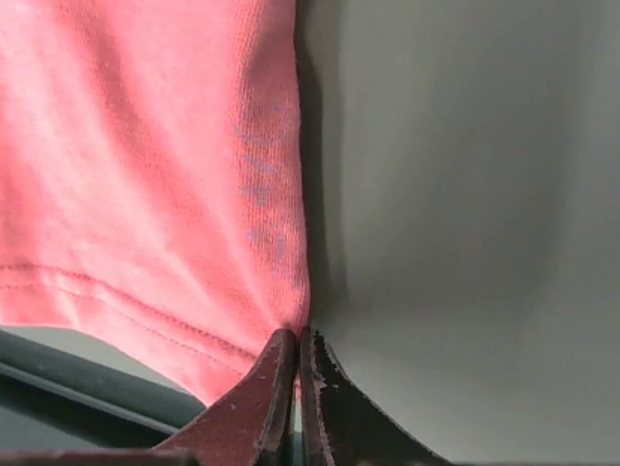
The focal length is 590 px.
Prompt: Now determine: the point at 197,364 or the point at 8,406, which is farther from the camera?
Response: The point at 8,406

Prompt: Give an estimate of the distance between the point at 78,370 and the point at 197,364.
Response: Around 7.0 cm

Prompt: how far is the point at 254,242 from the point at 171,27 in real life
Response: Around 5.1 cm

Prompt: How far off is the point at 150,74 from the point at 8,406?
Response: Around 17.0 cm

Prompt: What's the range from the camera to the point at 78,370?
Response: Around 21.2 cm

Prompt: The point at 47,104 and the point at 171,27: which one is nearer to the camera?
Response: The point at 171,27

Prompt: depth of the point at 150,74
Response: Around 14.0 cm

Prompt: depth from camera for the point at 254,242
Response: Around 14.0 cm

